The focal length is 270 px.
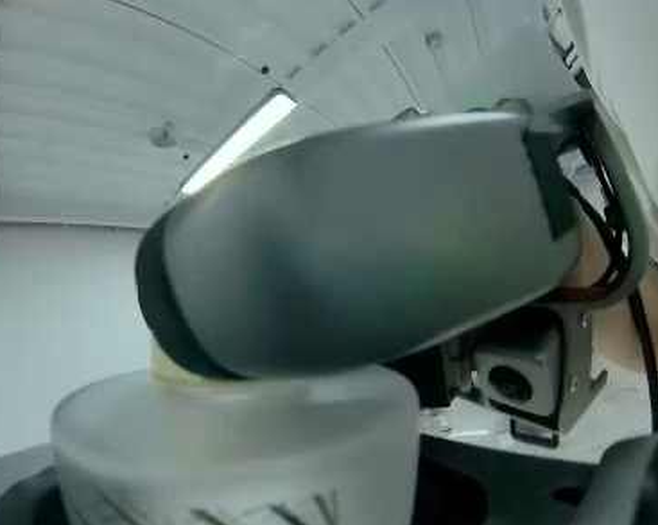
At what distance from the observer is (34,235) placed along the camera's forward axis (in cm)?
155.2

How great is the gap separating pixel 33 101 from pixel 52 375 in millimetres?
2182

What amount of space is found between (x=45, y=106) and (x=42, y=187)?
36.62 inches

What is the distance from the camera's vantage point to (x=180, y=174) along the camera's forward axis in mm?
2301

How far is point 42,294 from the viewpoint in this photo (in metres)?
1.487

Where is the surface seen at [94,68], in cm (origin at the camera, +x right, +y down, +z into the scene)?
(-121.3, -120.4, 101.2)

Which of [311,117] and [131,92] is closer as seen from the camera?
[131,92]

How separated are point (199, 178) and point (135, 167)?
0.683m

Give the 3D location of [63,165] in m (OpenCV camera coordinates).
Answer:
(-2.008, -0.884, 1.439)

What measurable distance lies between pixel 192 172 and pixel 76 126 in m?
0.940

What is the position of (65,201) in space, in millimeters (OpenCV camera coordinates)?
(-2409, -693, 1761)

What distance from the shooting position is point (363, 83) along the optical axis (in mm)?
2107

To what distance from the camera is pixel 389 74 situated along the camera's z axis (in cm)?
209.7

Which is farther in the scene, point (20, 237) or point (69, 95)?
point (20, 237)

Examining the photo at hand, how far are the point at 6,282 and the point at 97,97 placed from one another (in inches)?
70.57

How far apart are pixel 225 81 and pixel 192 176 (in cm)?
74.4

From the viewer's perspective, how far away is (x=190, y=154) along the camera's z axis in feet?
6.979

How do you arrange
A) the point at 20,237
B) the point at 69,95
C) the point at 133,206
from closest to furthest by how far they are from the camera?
the point at 69,95
the point at 20,237
the point at 133,206

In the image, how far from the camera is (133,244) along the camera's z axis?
2440 millimetres

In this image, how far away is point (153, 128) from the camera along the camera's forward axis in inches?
65.18

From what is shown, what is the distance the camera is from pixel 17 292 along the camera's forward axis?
1292 mm

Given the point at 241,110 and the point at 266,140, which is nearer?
the point at 241,110

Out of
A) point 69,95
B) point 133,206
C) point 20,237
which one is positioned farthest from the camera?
point 133,206
